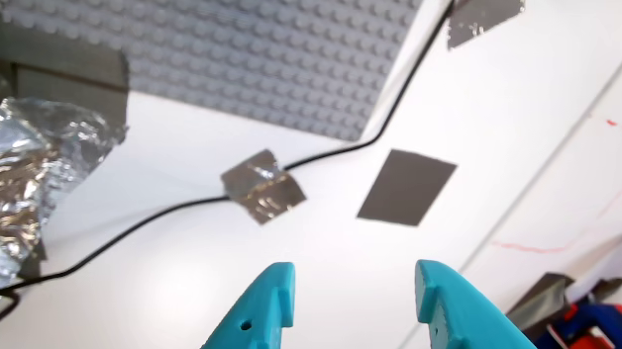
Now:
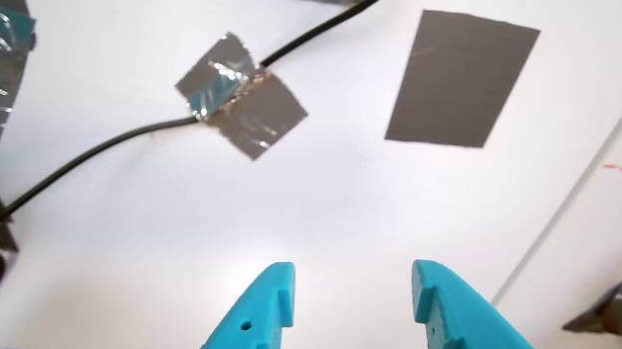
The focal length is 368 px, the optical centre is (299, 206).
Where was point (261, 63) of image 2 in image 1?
[284, 168]
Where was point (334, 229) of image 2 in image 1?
[310, 275]
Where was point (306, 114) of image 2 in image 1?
[306, 198]
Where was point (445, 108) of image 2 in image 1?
[397, 202]
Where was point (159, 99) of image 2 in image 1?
[204, 184]
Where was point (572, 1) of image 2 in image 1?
[478, 150]
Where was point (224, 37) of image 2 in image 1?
[262, 150]
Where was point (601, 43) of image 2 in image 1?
[493, 173]
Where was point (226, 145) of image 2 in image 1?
[244, 215]
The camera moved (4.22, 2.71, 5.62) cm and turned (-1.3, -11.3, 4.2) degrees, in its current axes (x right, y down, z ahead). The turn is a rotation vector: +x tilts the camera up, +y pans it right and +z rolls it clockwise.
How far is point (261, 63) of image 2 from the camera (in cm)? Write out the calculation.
In image 1: (284, 168)
Lens distortion: small
Corrected for the turn = (284, 168) rotated by (1.3, 11.3, -4.2) degrees = (354, 158)
Shift in y = 158 - 63 = 95 px
Pixels from centre = 158 - 206 = -48 px
Depth = (focal length * move down - pixels from centre * move ahead) / shift = (368 * 2.71 - (-48) * 5.62) / 95 = (997.28 - (-269.76)) / 95 = 1267.04 / 95 = 13.3 cm
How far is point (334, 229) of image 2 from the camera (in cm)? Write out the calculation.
In image 1: (310, 275)
Lens distortion: small
Corrected for the turn = (310, 275) rotated by (1.3, 11.3, -4.2) degrees = (389, 264)
Shift in x = 389 - 334 = 55 px
Pixels from centre = 389 - 299 = 90 px
Depth = (focal length * move right - pixels from centre * move ahead) / shift = (368 * 4.22 - 90 * 5.62) / 55 = (1552.96 - 505.8) / 55 = 1047.16 / 55 = 19.0 cm
